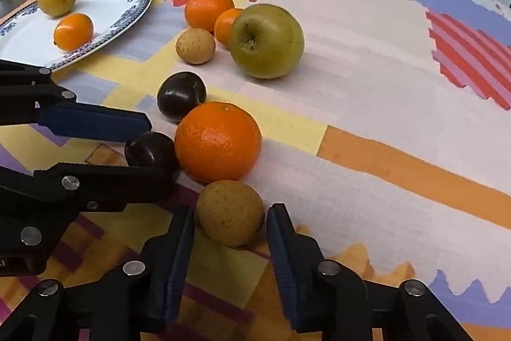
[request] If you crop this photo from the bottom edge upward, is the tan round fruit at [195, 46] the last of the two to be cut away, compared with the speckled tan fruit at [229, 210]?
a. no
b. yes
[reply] b
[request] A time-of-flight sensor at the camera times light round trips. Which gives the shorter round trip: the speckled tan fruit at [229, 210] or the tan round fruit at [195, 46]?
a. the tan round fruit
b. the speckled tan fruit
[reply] b
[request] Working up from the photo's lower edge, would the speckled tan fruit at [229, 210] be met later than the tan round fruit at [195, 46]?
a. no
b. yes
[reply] a
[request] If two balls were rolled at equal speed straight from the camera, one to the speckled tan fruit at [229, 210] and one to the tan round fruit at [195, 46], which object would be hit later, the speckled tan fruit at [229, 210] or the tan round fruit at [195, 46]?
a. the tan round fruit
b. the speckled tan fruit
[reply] a
